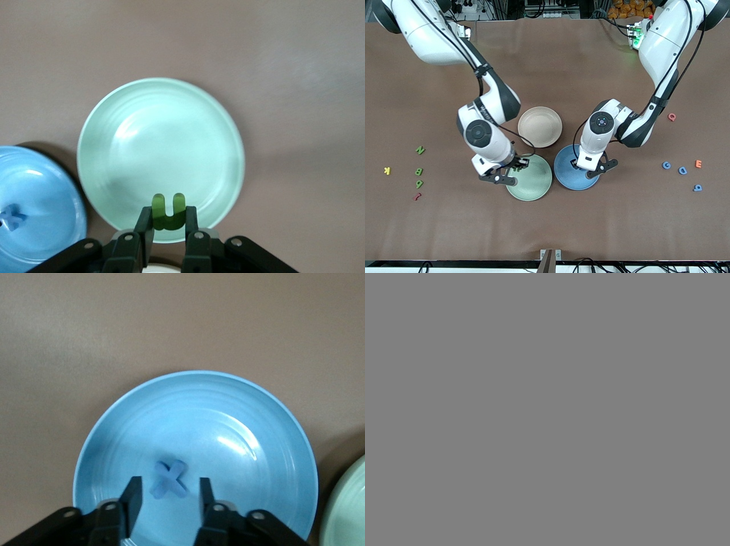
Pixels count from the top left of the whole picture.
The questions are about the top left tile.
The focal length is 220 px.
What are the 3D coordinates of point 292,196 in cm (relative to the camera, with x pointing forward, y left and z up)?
(27.2, -13.5, -7.4)

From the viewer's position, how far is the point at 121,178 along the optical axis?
0.29m

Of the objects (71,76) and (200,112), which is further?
(71,76)

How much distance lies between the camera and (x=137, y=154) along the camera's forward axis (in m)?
0.28

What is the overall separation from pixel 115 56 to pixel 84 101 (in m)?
0.07

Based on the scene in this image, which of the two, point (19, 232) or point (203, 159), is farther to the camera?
point (19, 232)

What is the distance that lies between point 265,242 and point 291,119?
161 millimetres

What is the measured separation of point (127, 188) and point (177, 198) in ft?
0.52

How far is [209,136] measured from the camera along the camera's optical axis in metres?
0.27

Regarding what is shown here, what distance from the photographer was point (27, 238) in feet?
1.05

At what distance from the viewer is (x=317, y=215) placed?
0.27 metres

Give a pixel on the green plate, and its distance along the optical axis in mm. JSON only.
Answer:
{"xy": [222, 130], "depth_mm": 256}

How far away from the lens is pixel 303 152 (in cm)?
26.3

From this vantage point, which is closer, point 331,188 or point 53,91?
point 331,188

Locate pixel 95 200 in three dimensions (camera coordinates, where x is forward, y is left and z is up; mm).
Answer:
(277, 111, -81)

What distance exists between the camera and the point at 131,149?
28.4 cm

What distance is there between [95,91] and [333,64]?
28.7cm

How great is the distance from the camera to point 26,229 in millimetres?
319
